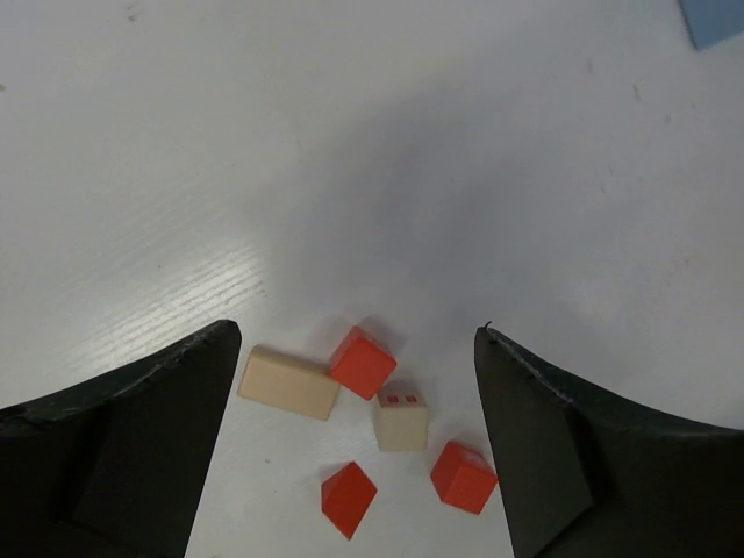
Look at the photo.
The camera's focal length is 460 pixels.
Query: Based on the photo, which is farther from the gripper's fingertips: the red cube near column 363, row 365 or the tan slab near column 280, row 380?
Result: tan slab
Query: Tell me if the fingertips are on the left or right side of the labelled red block near column 463, row 477 as seen in the image.
Result: left
Query: In the camera image, is the red cube near column 363, row 365 up or down from the labelled red block near column 463, row 477?
Result: up
